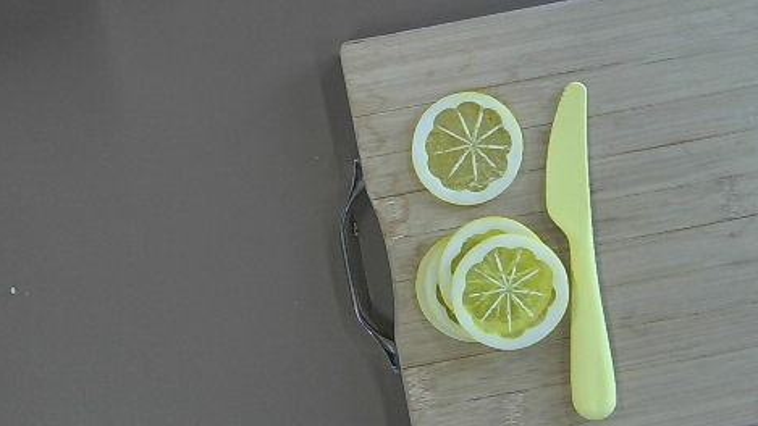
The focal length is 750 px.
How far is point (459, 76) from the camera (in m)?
0.40
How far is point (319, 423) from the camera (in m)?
0.40
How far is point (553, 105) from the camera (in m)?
0.40
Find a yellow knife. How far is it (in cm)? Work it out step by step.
Location: (592, 380)
Edges: (561, 97), (593, 418)
Size in the image = sqrt((593 - 561)^2 + (418 - 97)^2) = 323 px
Real size: about 16.5 cm
Depth = focal length * real size / size in the image = 750 * 16.5 / 323 = 38.3 cm
